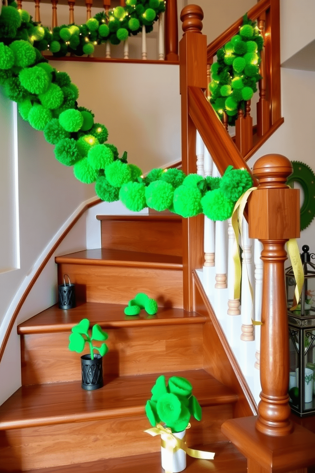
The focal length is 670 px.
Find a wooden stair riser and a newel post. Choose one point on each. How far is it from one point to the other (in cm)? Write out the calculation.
Wooden stair riser: at (118, 356), depth ≈ 259.7 cm
Newel post: at (189, 134), depth ≈ 274.2 cm
Offset across the image ≈ 92.1 cm
Depth offset = 274.2 - 259.7 = 14.5 cm
Total distance = √(offset across the image² + depth offset²) = √(92.1² + 14.5²) = 93.2 cm
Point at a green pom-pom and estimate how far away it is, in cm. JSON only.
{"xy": [217, 205], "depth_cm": 201.9}
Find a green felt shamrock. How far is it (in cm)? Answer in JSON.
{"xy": [86, 338], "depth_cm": 255.2}
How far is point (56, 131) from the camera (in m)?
2.41
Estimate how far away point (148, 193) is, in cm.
215.5
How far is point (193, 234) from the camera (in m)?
2.73
